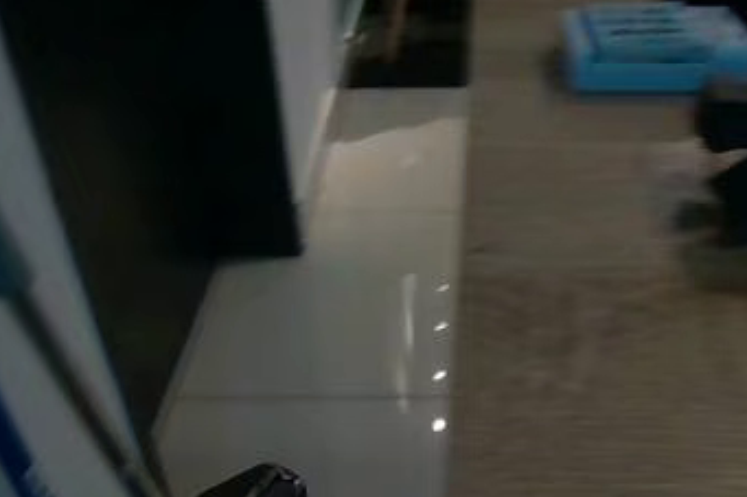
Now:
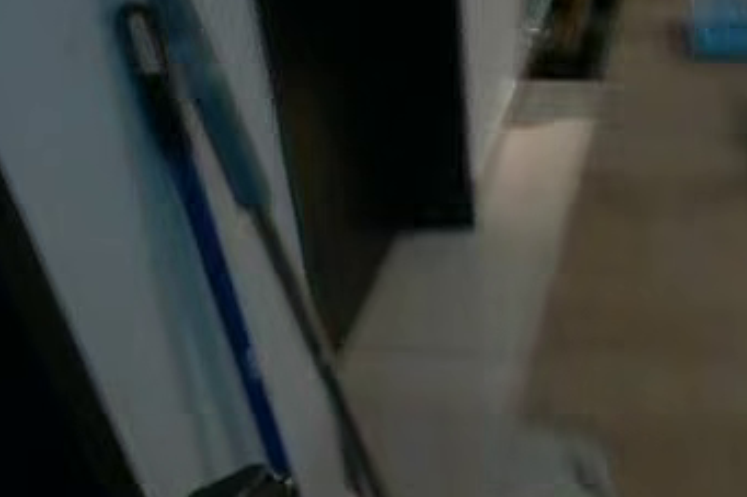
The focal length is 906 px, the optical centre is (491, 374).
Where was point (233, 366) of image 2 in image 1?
[4, 486]
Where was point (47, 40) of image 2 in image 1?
out of view
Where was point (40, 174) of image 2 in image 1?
out of view
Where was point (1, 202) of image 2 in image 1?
out of view
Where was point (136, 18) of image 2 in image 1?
out of view
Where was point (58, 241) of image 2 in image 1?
out of view
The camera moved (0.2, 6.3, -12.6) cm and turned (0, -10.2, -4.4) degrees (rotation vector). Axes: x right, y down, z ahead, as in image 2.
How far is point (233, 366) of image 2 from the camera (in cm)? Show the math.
Match in image 1: (4, 486)
Lens distortion: small
Without the rotation = (4, 486) rotated by (0, 10.2, 4.4) degrees = (189, 449)
Shift in y = 449 - 366 = 83 px
Pixels from centre = 449 - 374 = 75 px
Depth = (focal length * move down - pixels from centre * move ahead) / shift = (906 * 6.3 - 75 * (-12.6)) / 83 = (5707.8 - (-945)) / 83 = 6652.8 / 83 = 80.2 cm
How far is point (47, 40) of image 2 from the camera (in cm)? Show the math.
Match in image 1: out of view, so can't triangulate
Depth by eye: about 53.9 cm
